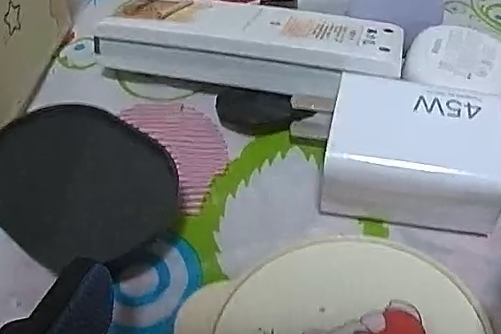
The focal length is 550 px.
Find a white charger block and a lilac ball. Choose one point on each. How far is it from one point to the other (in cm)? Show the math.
White charger block: at (412, 152), depth ≈ 15.7 cm
Lilac ball: at (407, 1), depth ≈ 22.4 cm
Difference across the image ≈ 6.0 cm
Depth difference = 22.4 − 15.7 = 6.7 cm
Straight-line distance = √(difference across the image² + depth difference²) = √(6.0² + 6.7²) = 9.0 cm
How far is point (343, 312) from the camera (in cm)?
13.3
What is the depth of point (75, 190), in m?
0.153
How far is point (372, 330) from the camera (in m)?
0.129
